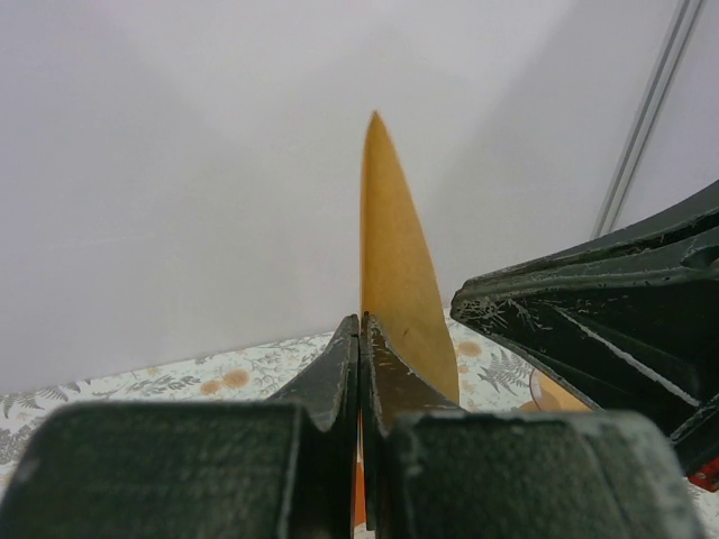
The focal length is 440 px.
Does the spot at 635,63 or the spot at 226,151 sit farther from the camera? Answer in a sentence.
Of the spot at 635,63 and the spot at 226,151, the one with the larger depth is the spot at 635,63.
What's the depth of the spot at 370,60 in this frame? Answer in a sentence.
The distance between the lens and the spot at 370,60 is 0.596 m.
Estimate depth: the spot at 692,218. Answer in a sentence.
In this image, the depth of the spot at 692,218 is roughly 0.126 m.
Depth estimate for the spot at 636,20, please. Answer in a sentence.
The distance from the camera to the spot at 636,20 is 0.723 m.
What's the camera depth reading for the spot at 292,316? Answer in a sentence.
The distance between the lens and the spot at 292,316 is 0.771 m.
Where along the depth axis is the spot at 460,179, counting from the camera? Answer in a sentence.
Seen from the camera, the spot at 460,179 lies at a depth of 0.757 m.
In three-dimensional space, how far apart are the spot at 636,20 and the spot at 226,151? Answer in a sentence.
Taking depth into account, the spot at 636,20 and the spot at 226,151 are 0.699 m apart.
